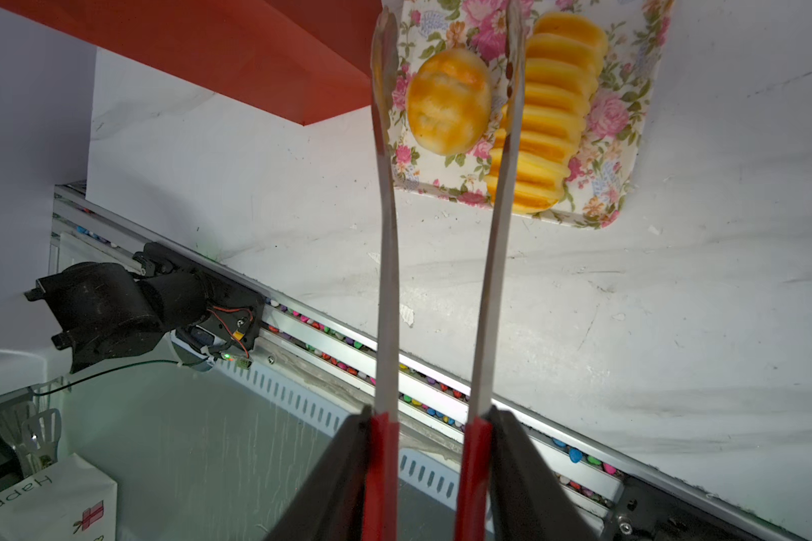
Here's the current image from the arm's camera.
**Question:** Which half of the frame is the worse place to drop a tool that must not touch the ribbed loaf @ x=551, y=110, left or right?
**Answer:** right

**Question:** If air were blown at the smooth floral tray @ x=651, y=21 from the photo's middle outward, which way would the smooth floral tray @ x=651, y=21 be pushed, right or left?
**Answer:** right

